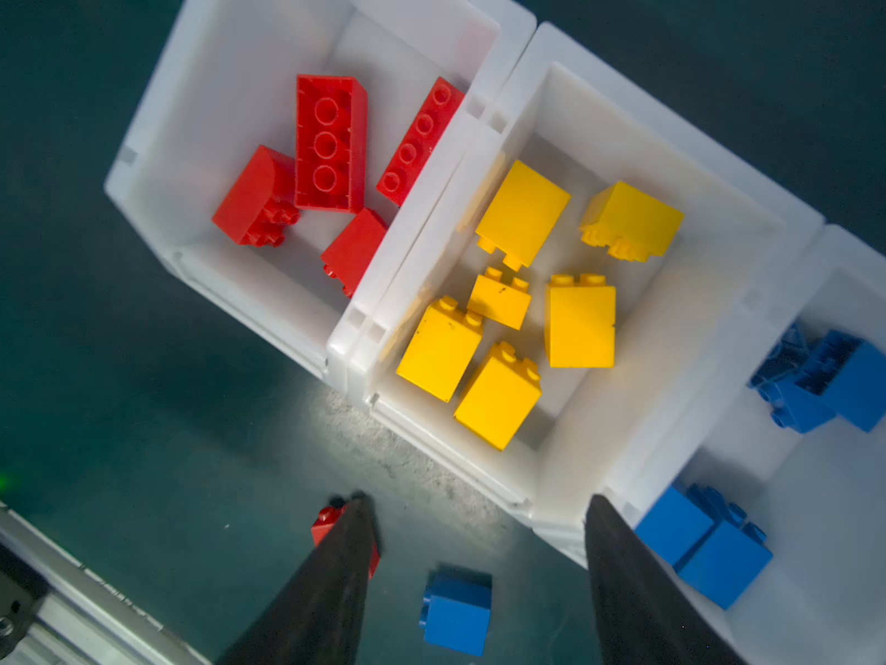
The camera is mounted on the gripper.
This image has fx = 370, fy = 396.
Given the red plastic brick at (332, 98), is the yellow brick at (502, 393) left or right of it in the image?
right
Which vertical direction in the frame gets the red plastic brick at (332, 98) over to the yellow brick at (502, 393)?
down
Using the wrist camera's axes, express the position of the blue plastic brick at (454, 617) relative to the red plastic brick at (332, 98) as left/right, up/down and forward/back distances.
right by 62 millimeters, then down by 286 millimeters, then forward by 43 millimeters
